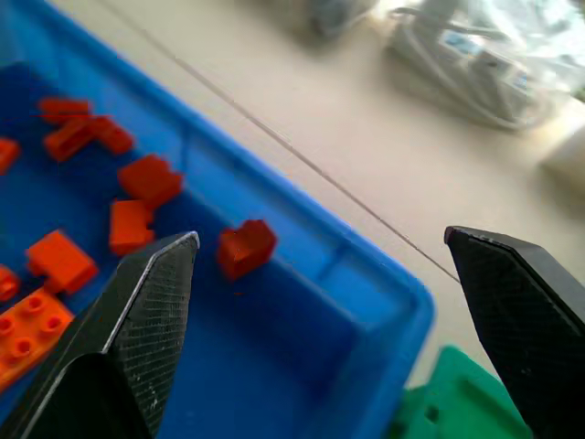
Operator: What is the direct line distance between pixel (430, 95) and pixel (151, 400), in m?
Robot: 0.394 m
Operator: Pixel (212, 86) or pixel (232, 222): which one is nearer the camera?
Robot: Pixel (232, 222)
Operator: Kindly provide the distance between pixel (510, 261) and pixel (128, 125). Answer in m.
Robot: 0.242 m
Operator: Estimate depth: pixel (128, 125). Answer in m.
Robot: 0.245 m
